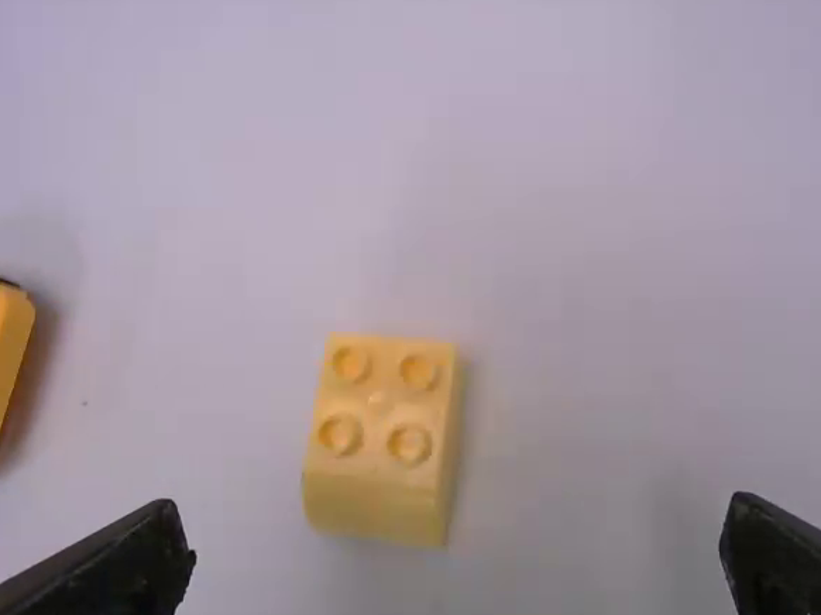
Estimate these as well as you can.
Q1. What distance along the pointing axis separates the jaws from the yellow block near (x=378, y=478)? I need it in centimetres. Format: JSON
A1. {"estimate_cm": 2.5}

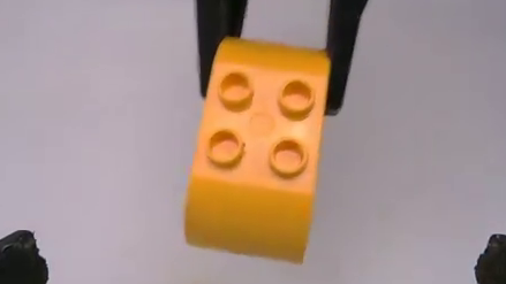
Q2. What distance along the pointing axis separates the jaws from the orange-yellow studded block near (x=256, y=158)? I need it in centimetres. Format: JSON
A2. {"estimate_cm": 2.4}

